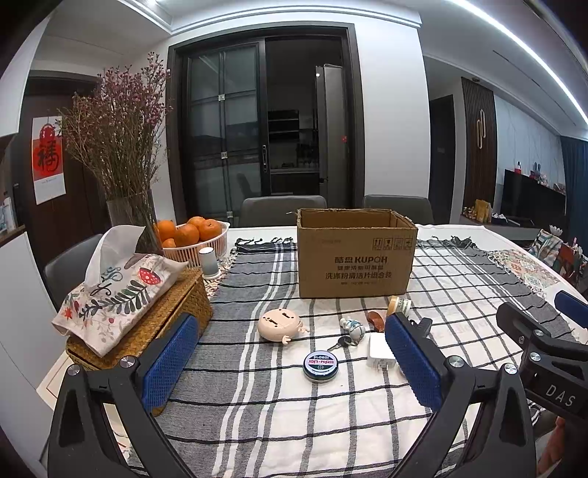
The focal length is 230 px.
**Question:** Length of the straight line joining the round tin near 320,365 and the point at 462,271?
A. 50.1 centimetres B. 29.7 centimetres
**Answer:** A

**Question:** Length of the straight line joining the point at 375,119 and the point at 253,435?
A. 183.4 centimetres B. 381.3 centimetres C. 88.3 centimetres D. 42.5 centimetres
**Answer:** A

**Question:** Length of the straight line joining the point at 217,115 and the point at 212,76?
A. 38.7 centimetres B. 23.7 centimetres
**Answer:** A

